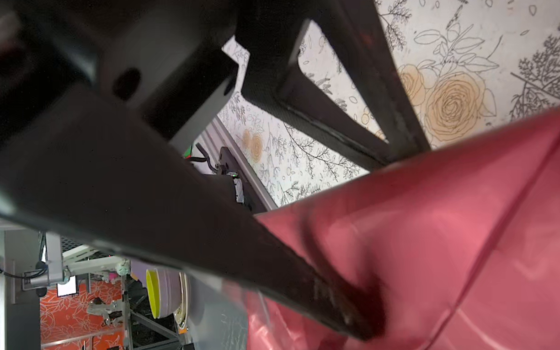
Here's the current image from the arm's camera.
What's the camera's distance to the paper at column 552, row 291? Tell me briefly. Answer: Roughly 40 millimetres.
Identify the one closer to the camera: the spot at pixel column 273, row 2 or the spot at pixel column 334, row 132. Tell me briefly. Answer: Closer: the spot at pixel column 273, row 2
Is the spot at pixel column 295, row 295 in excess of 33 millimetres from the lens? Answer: yes
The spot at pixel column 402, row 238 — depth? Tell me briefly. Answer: Maybe 64 millimetres.
